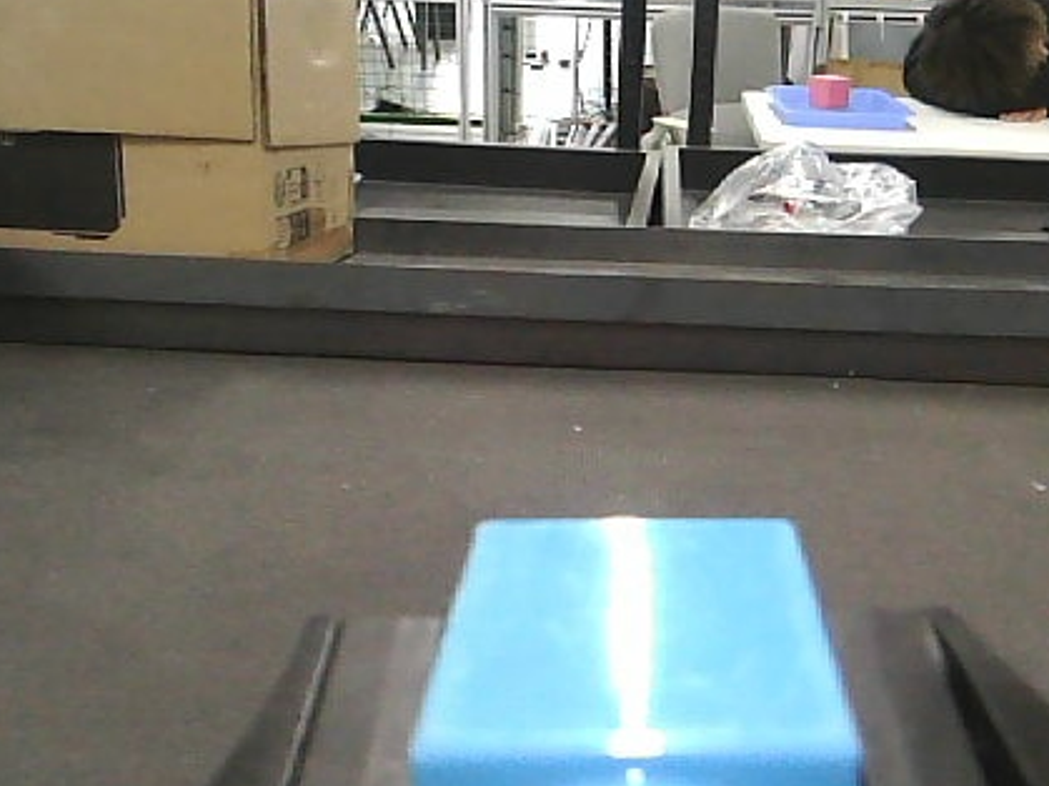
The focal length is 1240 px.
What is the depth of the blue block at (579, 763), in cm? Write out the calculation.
Real span ≈ 2.8 cm
Opposite edges: (414, 763), (859, 763)
Span in pixels = 859 - 414 = 445 px
Distance = focal length · real span / span in pixels = 1240 · 2.8 / 445 = 7.8 cm
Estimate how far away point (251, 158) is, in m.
0.916
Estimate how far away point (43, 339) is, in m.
0.943
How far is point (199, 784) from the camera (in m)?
0.497
